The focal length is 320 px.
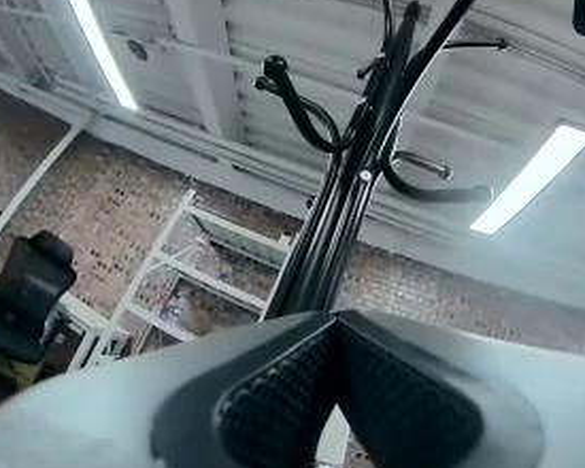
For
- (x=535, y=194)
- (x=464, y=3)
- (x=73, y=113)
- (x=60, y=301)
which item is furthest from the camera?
(x=73, y=113)

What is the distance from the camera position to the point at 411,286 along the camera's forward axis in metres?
2.944

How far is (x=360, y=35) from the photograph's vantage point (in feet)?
5.769

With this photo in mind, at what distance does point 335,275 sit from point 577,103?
2276 mm

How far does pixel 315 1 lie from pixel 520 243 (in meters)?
2.979

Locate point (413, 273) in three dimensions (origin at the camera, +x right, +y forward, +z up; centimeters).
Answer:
(114.4, 298.9, -40.8)

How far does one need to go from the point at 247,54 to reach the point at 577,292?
404.5cm

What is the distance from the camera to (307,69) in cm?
222.2

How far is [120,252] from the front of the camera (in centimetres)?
311.3

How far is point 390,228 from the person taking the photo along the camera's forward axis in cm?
310.5

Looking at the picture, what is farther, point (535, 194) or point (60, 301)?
point (60, 301)

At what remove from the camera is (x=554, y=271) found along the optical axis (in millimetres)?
2628

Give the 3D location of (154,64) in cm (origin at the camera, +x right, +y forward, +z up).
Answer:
(-143.2, 279.6, 160.7)

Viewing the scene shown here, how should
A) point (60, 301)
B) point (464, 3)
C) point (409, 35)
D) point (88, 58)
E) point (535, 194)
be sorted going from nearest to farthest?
point (464, 3), point (409, 35), point (535, 194), point (60, 301), point (88, 58)

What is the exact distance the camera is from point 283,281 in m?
0.283

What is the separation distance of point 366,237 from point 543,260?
173.9 centimetres

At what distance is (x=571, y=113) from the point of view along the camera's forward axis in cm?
153.7

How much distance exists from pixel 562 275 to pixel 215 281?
3.214m

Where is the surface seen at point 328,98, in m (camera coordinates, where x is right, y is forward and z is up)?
(0.284, 2.422, 1.089)

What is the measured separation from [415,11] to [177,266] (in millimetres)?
2374

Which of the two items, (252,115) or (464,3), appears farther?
(252,115)

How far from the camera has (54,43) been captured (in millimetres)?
2952
